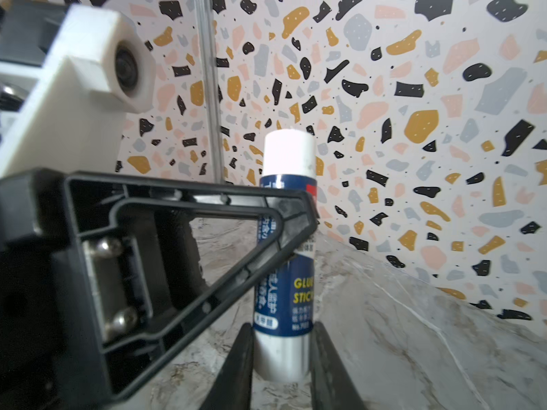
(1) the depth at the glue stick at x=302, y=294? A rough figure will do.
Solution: Roughly 3 inches.
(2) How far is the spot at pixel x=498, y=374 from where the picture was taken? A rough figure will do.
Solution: Roughly 16 inches.
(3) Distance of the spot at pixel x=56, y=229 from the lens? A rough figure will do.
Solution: Roughly 3 inches.
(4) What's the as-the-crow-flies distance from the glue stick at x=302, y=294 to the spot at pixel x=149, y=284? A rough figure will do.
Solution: Roughly 2 inches.
